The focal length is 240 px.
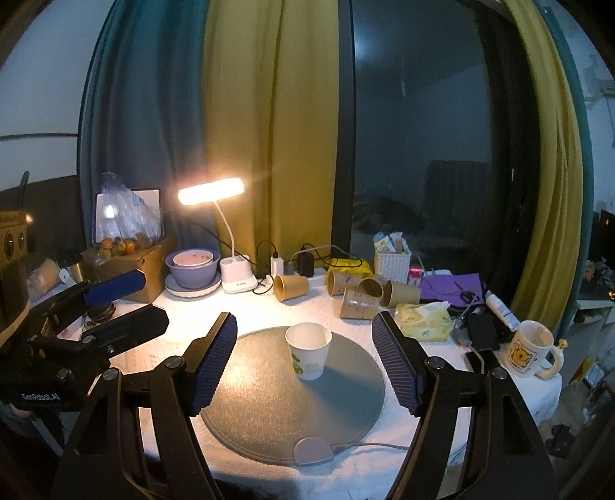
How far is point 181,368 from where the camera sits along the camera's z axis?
69 mm

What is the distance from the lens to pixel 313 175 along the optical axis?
69.1 centimetres

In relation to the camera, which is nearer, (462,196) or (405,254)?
(405,254)

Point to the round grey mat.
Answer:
[249, 415]

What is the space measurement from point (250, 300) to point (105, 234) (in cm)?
50.0

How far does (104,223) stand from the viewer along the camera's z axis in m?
0.526

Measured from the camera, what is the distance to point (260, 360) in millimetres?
404

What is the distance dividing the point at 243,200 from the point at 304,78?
17.55 inches

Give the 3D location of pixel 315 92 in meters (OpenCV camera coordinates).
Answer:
(0.030, -0.507, 0.632)

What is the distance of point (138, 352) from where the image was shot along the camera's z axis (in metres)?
0.369

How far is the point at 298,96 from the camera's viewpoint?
62.2cm

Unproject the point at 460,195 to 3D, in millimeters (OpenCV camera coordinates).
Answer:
(757, -273, 961)

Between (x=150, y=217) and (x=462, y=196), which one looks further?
(x=462, y=196)

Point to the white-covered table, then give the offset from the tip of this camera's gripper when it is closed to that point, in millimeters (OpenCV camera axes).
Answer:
(465, 420), offset (265, 245, 121)

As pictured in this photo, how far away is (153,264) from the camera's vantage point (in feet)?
1.838

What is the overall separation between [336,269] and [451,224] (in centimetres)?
73.4

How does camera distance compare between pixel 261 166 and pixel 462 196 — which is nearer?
pixel 261 166

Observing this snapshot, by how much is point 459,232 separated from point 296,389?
1.091 meters

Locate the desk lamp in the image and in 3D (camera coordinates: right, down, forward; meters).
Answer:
(210, 191), at (-0.232, -0.146, 0.530)

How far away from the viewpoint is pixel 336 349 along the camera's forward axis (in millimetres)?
442
